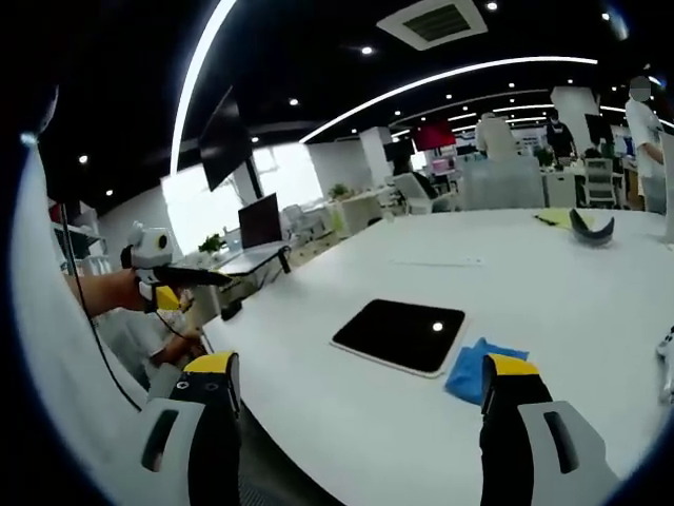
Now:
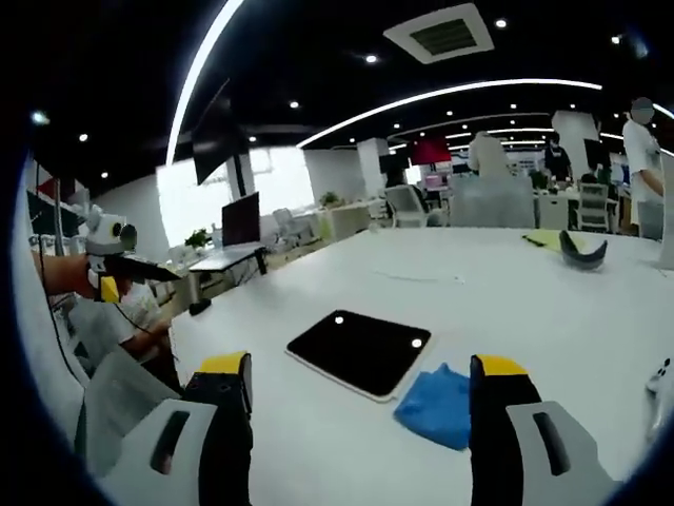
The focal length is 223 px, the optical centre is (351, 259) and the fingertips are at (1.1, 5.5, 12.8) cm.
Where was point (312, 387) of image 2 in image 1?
[363, 372]
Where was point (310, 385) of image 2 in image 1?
[359, 370]
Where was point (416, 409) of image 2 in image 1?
[466, 379]
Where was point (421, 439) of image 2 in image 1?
[471, 405]
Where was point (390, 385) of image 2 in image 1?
[437, 362]
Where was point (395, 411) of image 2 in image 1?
[446, 384]
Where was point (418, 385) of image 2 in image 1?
[462, 359]
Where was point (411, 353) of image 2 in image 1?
[450, 332]
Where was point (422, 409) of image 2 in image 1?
[470, 379]
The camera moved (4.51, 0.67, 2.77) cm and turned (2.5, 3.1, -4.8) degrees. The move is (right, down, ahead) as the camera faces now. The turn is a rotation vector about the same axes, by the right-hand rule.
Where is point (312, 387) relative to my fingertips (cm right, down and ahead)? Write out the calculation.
In image 1: (363, 372)
Lens distortion: too large to triangulate
Estimated depth ~ 29.1 cm
Right of the camera ~ -6.0 cm
Down from the camera ~ 19.2 cm
Offset = (right, down, depth) - fingertips = (-6.0, 19.2, 29.1) - (1.1, 5.5, 12.8) = (-7.1, 13.7, 16.3) cm
Is that point where the fingertips would close? no
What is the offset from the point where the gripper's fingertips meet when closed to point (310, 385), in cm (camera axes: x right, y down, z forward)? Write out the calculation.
In image 1: (359, 370)
Lens distortion: too large to triangulate
Estimated depth ~ 29.5 cm
Right of the camera ~ -6.3 cm
Down from the camera ~ 19.1 cm
Offset = (right, down, depth) - fingertips = (-6.3, 19.1, 29.5) - (1.1, 5.5, 12.8) = (-7.4, 13.6, 16.7) cm
Is that point where the fingertips would close? no
